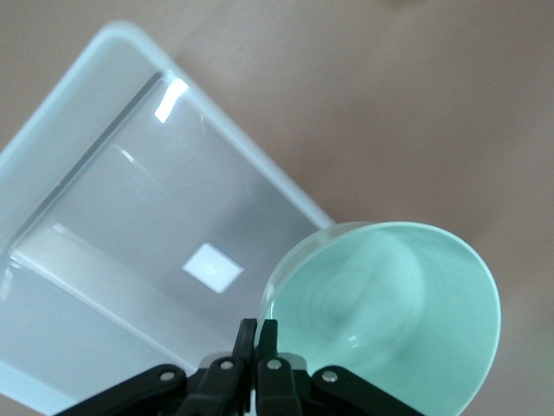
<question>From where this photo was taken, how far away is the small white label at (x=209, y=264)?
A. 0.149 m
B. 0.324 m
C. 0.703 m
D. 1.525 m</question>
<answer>B.</answer>
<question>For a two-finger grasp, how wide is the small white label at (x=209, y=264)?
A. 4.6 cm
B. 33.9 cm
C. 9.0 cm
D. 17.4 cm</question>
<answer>A.</answer>
